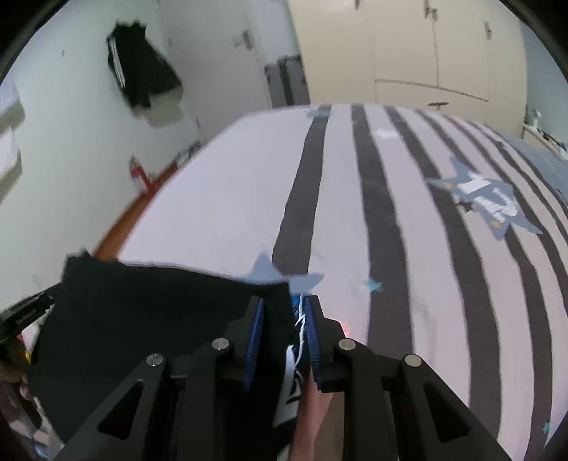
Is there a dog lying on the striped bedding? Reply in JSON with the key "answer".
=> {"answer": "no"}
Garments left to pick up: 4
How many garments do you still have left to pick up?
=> There are 4 garments left to pick up.
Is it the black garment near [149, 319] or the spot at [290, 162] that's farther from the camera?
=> spot at [290, 162]
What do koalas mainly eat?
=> Koalas mainly eat eucalyptus leaves.
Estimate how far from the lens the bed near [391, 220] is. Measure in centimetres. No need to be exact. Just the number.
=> 22
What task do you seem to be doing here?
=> I seem to be handling a piece of dark clothing beside the bed.
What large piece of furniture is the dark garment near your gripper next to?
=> the bed
